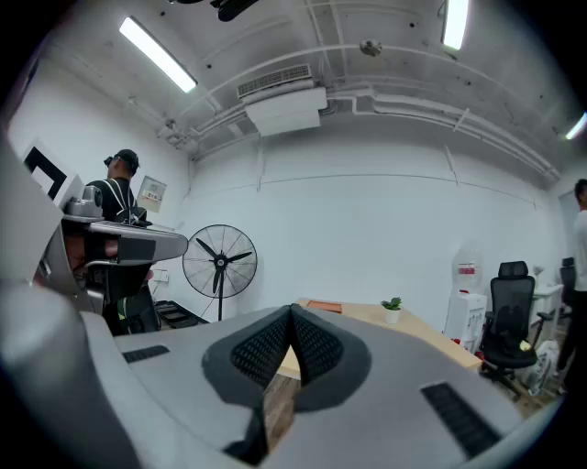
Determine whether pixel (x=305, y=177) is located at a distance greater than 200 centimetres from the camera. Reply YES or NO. NO
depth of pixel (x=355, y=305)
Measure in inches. Somewhere near 42.8 inches.
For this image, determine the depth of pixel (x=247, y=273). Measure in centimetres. About 138.1 centimetres from the camera.
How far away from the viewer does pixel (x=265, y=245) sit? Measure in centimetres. Estimated at 153.3 centimetres.
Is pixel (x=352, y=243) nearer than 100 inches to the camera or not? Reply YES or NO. YES
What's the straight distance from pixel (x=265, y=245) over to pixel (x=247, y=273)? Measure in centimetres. It's about 36.0 centimetres.
